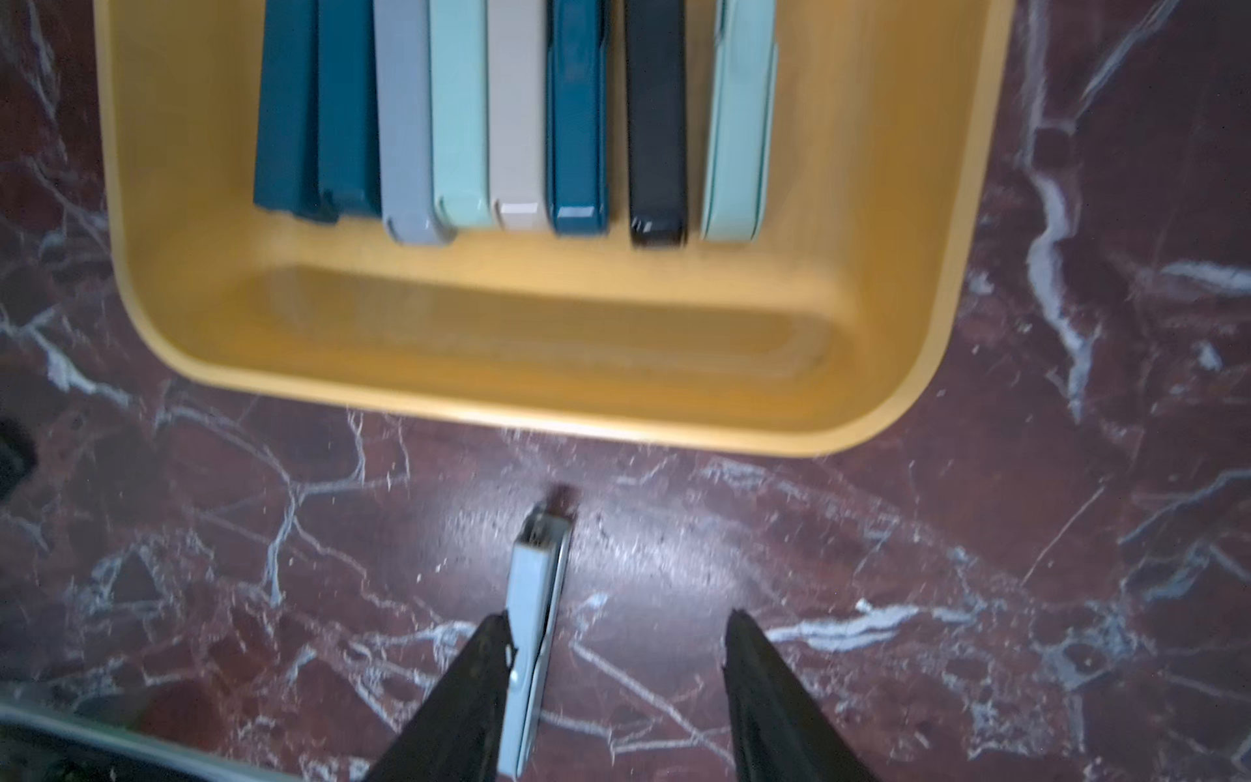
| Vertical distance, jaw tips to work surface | 16 centimeters |
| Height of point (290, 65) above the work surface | 4 centimeters |
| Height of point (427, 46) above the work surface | 4 centimeters |
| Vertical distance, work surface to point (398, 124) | 4 centimeters |
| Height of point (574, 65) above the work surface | 4 centimeters |
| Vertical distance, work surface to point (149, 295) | 7 centimeters |
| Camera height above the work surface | 24 centimeters |
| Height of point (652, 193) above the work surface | 4 centimeters |
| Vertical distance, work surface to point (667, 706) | 0 centimeters |
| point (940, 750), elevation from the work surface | 0 centimeters |
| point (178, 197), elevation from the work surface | 5 centimeters |
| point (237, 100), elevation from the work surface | 2 centimeters |
